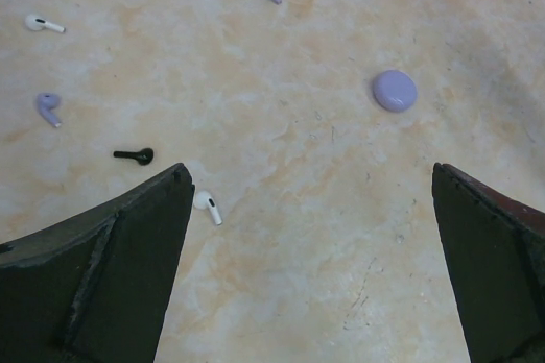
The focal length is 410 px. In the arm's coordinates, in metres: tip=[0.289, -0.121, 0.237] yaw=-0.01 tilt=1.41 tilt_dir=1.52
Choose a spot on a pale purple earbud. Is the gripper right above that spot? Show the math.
Pale purple earbud: pixel (48, 101)
Spot straight below the gripper: (250, 279)
Error right in the picture ~ -0.187 m
Error up in the picture ~ 0.131 m
Picture right, in the arm's axes = (cos(yaw), sin(yaw)) = (cos(-0.01), sin(-0.01)) = (1.000, -0.010)
Picture up, in the arm's axes = (-sin(yaw), cos(yaw)) = (0.010, 1.000)
Move = error right * picture right + error up * picture up = -0.187 * (1.000, -0.010) + 0.131 * (0.010, 1.000) = (-0.186, 0.133) m
New position = tip + move = (0.289, -0.121) + (-0.186, 0.133) = (0.103, 0.012) m
Length of the move = sqrt((-0.186)**2 + 0.133**2) = 0.229 m
Lined up (within 0.02 m)? 0.229 >= 0.02, so no
